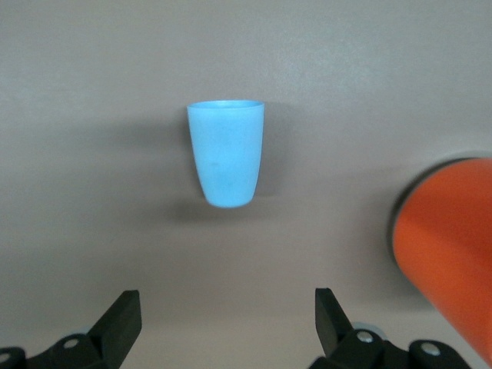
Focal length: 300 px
the small light-blue tapered cup at <226, 127> ahead of fingertips along the gripper's axis:
4.5 inches
left-right and up-down from the gripper's centerline to the small light-blue tapered cup at <226, 127>:
0.3 inches left, 3.9 inches up
